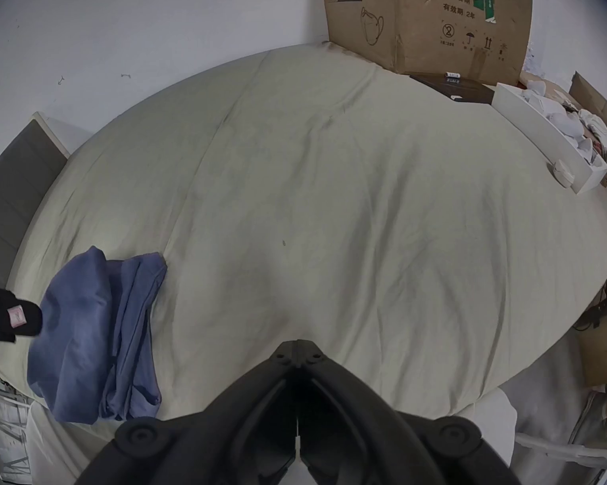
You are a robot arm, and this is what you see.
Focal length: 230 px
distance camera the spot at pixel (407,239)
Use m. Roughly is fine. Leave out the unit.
0.23
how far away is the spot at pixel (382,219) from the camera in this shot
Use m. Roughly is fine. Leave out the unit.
0.25
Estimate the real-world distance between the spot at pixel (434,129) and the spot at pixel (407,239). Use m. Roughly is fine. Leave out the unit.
0.28
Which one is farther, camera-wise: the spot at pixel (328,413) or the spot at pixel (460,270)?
spot at pixel (460,270)
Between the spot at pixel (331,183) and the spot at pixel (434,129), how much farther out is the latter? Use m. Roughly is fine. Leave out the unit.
0.05
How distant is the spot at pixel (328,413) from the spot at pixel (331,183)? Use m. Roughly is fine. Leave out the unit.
0.28
